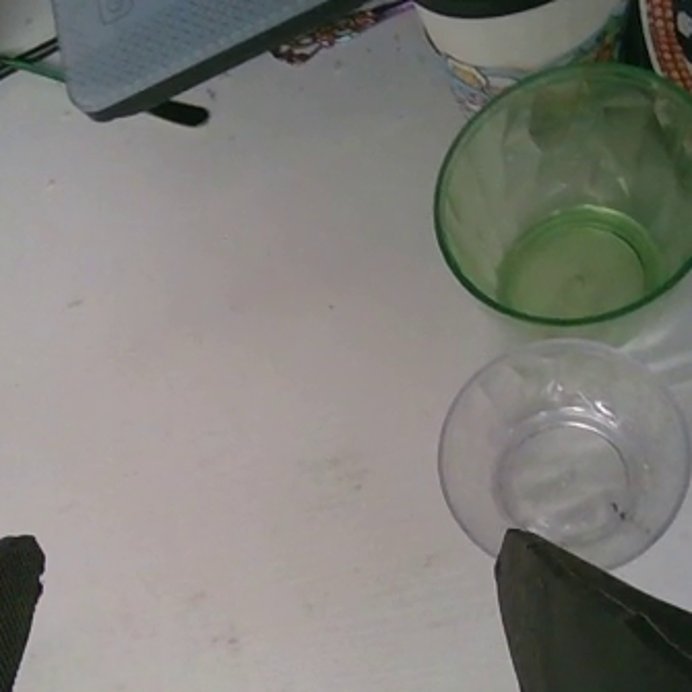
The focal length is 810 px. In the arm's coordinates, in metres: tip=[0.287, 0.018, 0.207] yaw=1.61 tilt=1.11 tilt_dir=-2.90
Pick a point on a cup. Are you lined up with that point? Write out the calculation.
Cup: at (502, 19)
Where the gripper would land if lowered vertically: (442, 589)
Error right in the image ≈ 0.047 m
Error up in the image ≈ 0.170 m
Image right, in the arm's axes = (cos(yaw), sin(yaw)) = (cos(1.61), sin(1.61)) = (-0.039, 0.999)
Image up, in the arm's axes = (-sin(yaw), cos(yaw)) = (-0.999, -0.039)
Move = error right × image right + error up × image up = 0.047 × (-0.039, 0.999) + 0.170 × (-0.999, -0.039) = (-0.172, 0.040) m
New position = tip + move = (0.287, 0.018) + (-0.172, 0.040) = (0.115, 0.058) m
Length of the move = √((-0.172)² + 0.040²) = 0.177 m
Lined up (within 0.02 m)? 0.177 ≥ 0.02, so no
